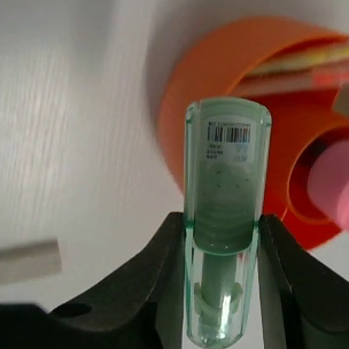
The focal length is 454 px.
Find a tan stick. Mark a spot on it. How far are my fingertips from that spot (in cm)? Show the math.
Where the fingertips would meet: pixel (222, 218), depth ~ 14.9 cm
Tan stick: pixel (18, 262), depth ~ 31.1 cm
Ahead = object depth - fingertip depth = 31.1 - 14.9 = 16.2 cm
Right of the fingertips ~ -14.5 cm
Down from the fingertips ~ 5.5 cm
Straight-line distance = sqrt(ahead**2 + right**2 + down**2) = sqrt(16.2**2 + (-14.5)**2 + 5.5**2) = 22.4 cm
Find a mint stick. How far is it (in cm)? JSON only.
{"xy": [225, 203], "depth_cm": 13.2}
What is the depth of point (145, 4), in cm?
28.6
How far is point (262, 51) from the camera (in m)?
0.235
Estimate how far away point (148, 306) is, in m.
0.072
